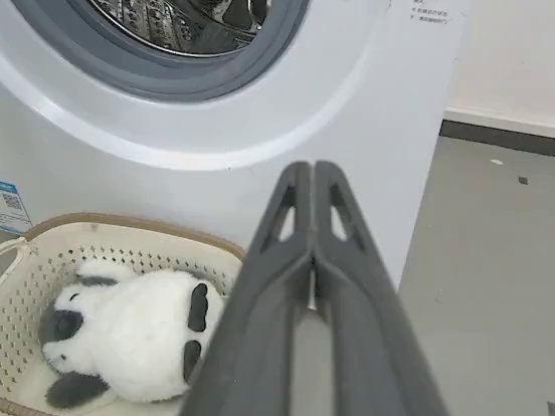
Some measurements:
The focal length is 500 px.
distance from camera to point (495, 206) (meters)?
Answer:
Approximately 0.868 m.
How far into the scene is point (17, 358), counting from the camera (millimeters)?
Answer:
That's 608 mm.
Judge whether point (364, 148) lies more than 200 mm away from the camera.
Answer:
yes
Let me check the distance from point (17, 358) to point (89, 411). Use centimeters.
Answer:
Around 10.7 cm.
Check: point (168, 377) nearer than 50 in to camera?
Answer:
yes
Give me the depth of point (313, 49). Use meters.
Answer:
Close to 0.443 m.
